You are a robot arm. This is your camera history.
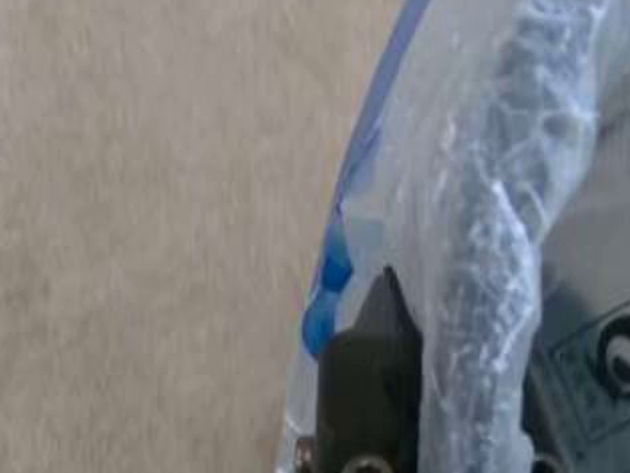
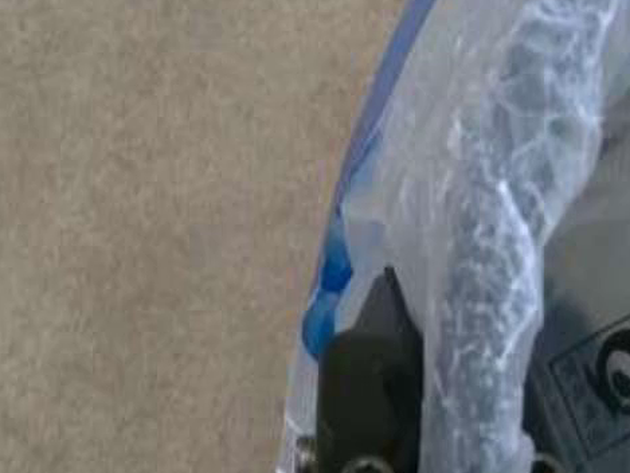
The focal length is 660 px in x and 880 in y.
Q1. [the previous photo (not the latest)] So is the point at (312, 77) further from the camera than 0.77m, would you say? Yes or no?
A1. no

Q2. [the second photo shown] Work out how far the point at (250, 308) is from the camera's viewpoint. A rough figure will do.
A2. 0.42m

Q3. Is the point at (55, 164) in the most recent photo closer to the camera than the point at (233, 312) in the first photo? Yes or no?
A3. no

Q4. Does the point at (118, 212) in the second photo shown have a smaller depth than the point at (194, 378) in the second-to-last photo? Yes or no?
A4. no

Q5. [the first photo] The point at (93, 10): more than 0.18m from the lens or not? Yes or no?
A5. yes

